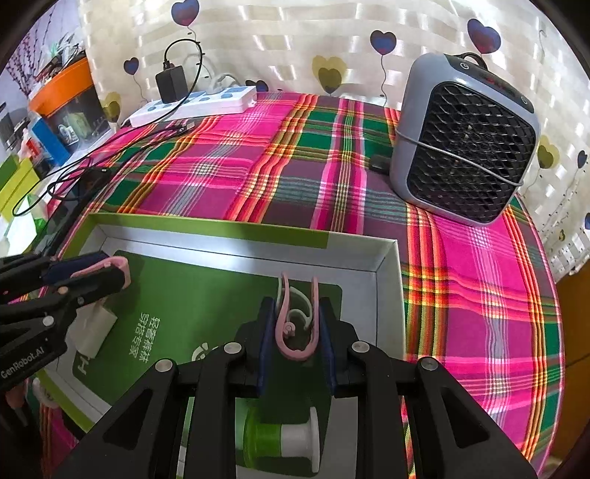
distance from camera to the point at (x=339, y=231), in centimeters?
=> 16.3cm
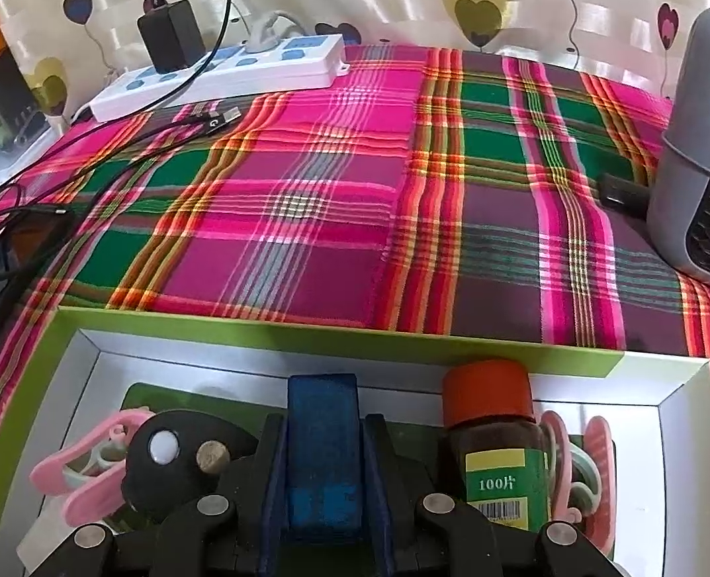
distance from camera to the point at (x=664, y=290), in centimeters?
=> 14.7cm
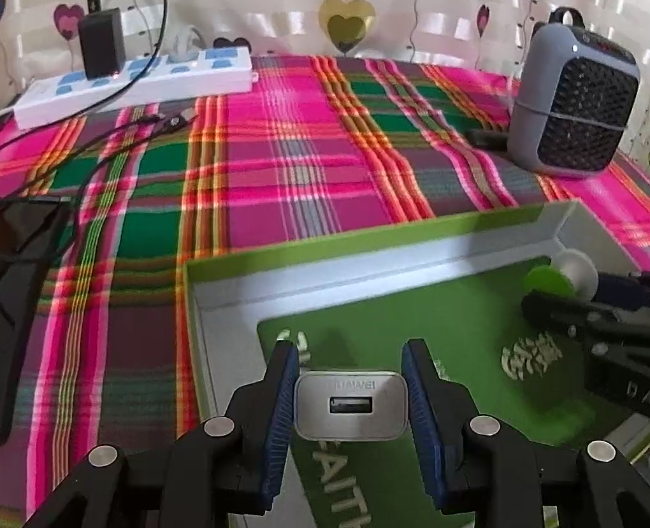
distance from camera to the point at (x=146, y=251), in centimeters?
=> 20.2cm
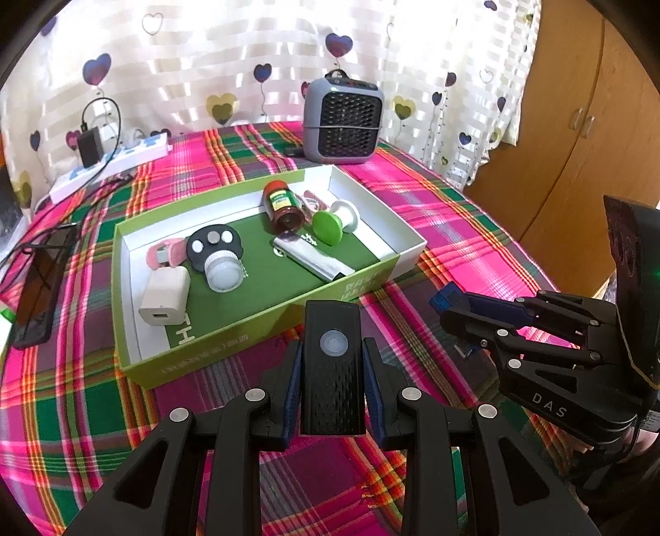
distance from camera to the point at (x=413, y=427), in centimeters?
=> 6.6cm
